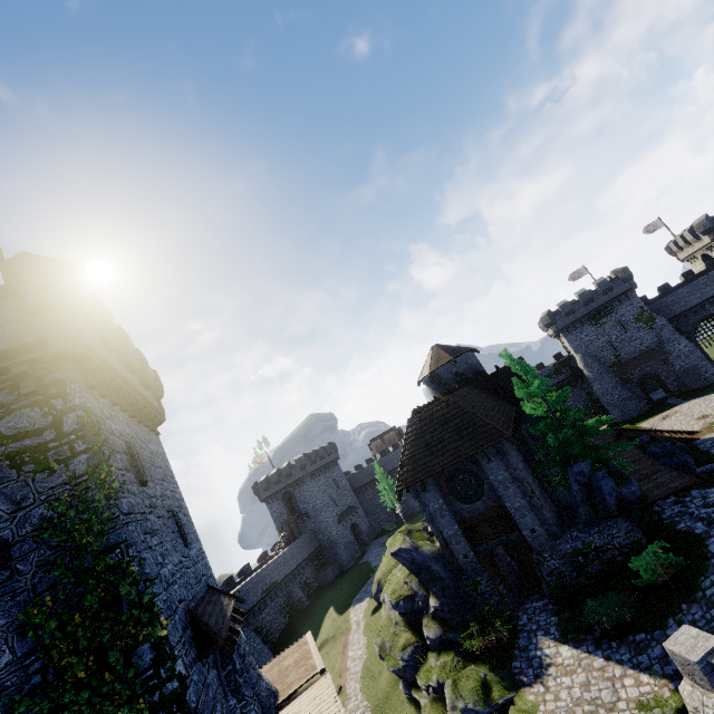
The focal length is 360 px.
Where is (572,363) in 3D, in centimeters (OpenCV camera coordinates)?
(3127, 89, 5172)

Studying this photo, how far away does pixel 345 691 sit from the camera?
78.9 ft

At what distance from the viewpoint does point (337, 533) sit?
175 ft

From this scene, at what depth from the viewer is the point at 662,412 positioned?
41500 mm

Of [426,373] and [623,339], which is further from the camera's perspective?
[623,339]

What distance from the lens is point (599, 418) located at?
62.6 feet

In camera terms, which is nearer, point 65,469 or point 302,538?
point 65,469

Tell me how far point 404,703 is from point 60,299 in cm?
2486

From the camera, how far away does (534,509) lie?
1780 centimetres

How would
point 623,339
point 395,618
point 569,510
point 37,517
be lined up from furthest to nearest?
point 623,339 → point 395,618 → point 569,510 → point 37,517

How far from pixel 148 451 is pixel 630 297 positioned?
55.9 meters

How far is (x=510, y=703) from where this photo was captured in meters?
13.7

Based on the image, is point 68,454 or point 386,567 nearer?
point 68,454

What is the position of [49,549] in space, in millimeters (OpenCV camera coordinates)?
(-7587, 4750, 8812)

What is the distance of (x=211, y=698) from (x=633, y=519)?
17893 millimetres

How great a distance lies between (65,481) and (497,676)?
17533 mm

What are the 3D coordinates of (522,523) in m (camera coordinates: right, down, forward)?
(8.29, 8.34, 17.86)

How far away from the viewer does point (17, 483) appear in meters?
9.15

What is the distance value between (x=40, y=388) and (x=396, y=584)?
20613 mm

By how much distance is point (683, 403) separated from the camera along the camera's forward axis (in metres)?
40.7

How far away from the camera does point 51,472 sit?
9414 mm

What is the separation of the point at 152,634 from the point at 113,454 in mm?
4592

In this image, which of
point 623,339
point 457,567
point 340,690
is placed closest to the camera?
point 457,567
